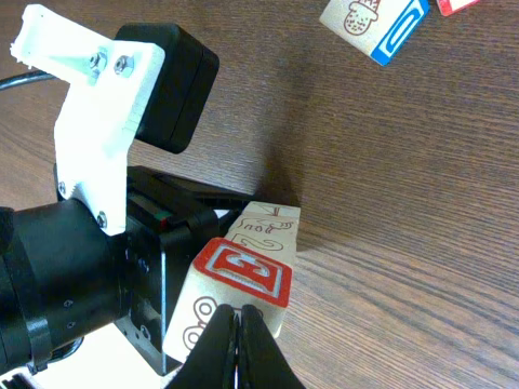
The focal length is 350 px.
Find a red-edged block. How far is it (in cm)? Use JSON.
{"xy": [229, 263], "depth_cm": 12.3}
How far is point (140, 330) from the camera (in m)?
0.15
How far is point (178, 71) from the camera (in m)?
0.12
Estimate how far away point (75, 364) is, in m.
0.39
